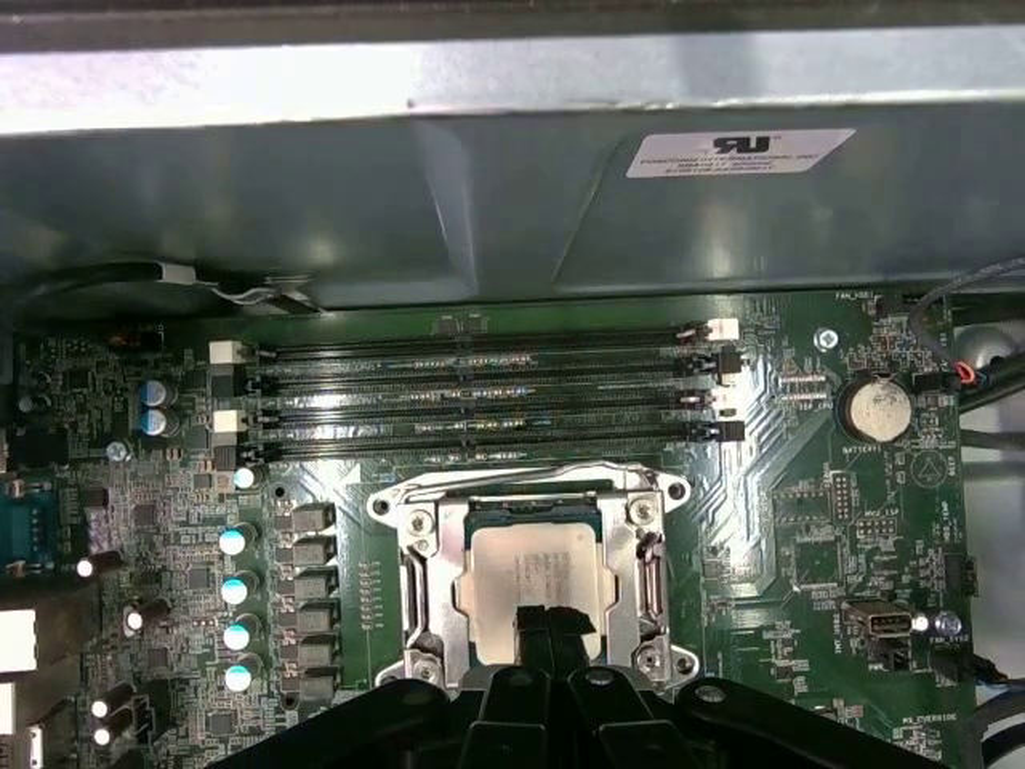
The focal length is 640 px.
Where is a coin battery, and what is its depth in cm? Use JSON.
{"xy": [876, 407], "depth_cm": 20.1}
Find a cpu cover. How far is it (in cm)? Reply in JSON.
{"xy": [428, 577], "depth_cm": 19.7}
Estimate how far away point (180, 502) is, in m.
0.20
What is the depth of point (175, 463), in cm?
20.1
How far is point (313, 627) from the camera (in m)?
0.19
